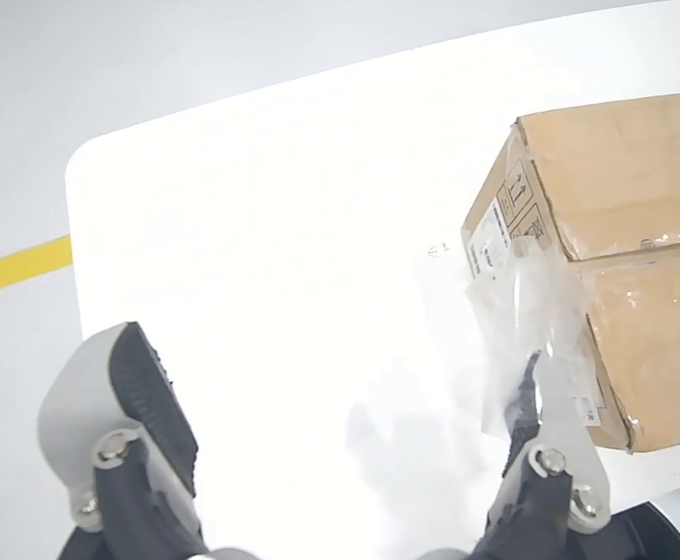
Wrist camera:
[INFO] the spot at <11, 63> range from camera: 1401 millimetres
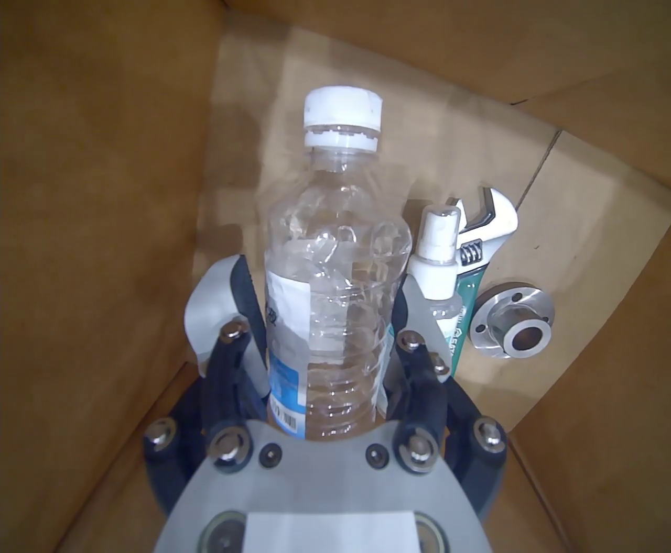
[INFO] the spot at <197, 301> range from camera: 102 millimetres
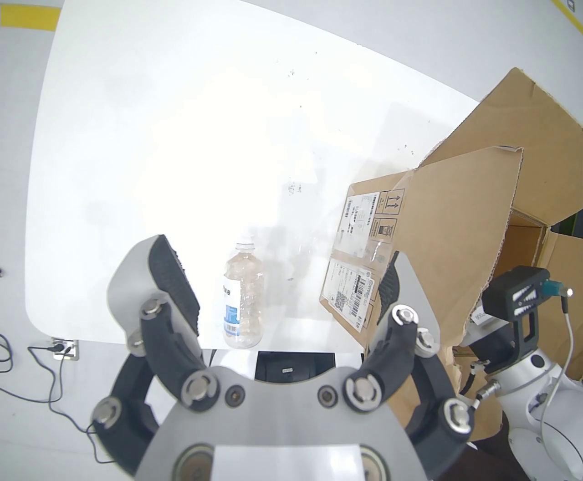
[INFO] the spot at <490, 334> range from camera: 257 millimetres
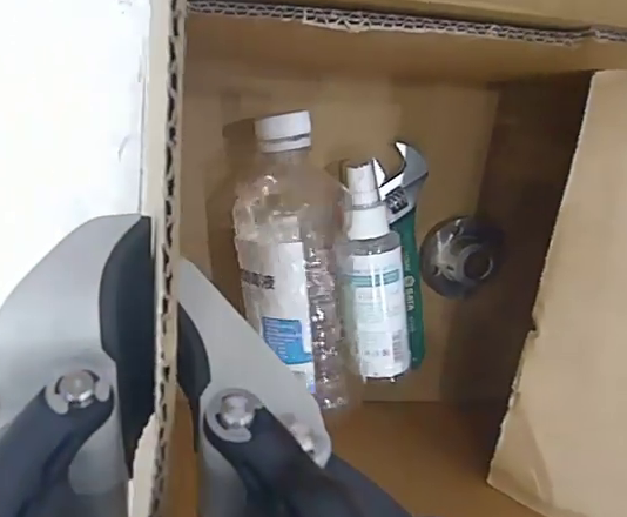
[INFO] the spot at <460, 382> range from camera: 387 millimetres
